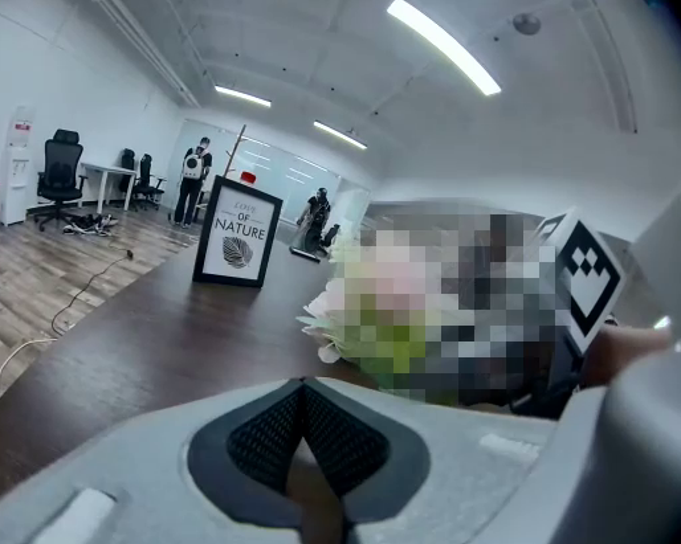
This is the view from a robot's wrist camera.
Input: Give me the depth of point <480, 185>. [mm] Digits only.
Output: 2702
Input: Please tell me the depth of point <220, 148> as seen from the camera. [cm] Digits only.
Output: 378.0
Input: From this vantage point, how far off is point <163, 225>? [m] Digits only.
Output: 2.684
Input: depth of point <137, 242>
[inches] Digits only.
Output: 68.6
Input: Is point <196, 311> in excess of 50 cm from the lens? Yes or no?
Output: no
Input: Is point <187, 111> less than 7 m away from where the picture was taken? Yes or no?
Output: yes
